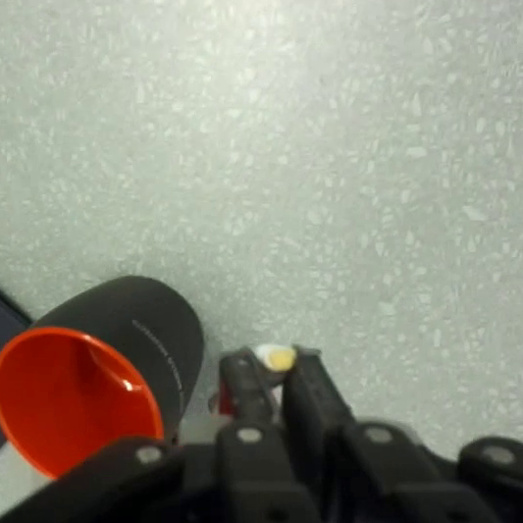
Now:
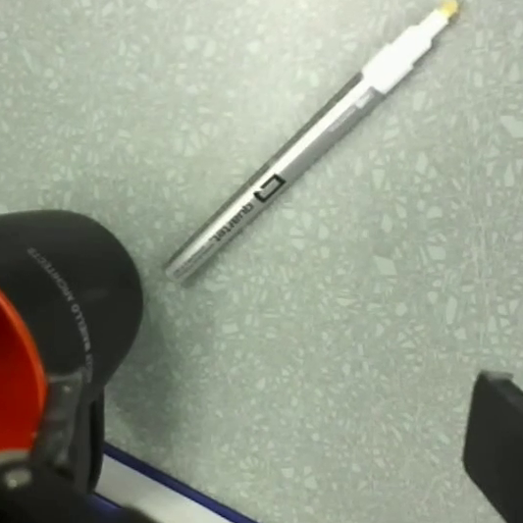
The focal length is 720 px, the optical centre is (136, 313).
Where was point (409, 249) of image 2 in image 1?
[405, 296]
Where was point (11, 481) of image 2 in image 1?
on the gripper
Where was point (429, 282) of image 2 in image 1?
[420, 318]
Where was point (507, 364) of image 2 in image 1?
[479, 372]
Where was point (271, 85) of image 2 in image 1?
[296, 186]
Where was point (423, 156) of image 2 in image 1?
[410, 233]
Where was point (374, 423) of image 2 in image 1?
[387, 419]
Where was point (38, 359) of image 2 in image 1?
[155, 402]
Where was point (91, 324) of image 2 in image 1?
[180, 369]
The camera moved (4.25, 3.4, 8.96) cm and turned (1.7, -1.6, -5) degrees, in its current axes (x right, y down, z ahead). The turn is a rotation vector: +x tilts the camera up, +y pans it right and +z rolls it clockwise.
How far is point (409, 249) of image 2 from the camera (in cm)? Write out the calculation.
In image 1: (405, 296)
Lens distortion: small
Corrected for the turn = (405, 296) rotated by (-1.7, 1.6, 5) degrees = (428, 342)
Parallax in y = 342 - 249 = 93 px
Pixels from centre = 342 - 313 = 29 px
Depth = (focal length · move down - pixels from centre · move ahead) / parallax = (720 · 3.4 - 29 · 8.96) / 93 = (2448 - 259.84) / 93 = 2188.16 / 93 = 23.5 cm
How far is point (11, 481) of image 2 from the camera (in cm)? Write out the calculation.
In image 1: it moves with the camera, so can't triangulate
Estimated depth ≈ 11.4 cm
